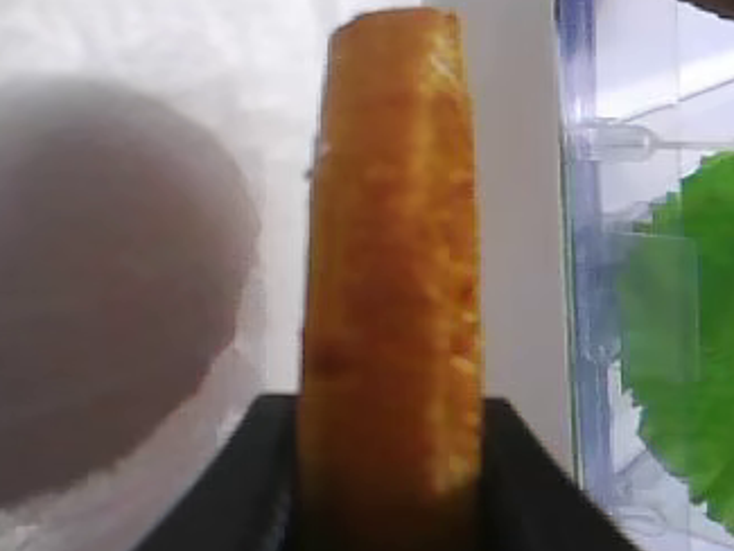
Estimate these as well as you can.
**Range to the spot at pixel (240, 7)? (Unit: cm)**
18.8 centimeters

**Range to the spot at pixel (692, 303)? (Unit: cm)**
28.2 centimeters

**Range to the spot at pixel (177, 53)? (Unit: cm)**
17.8 centimeters

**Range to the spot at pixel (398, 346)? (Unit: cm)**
9.9 centimeters

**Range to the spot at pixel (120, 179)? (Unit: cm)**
17.3 centimeters

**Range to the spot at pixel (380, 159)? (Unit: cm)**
10.6 centimeters

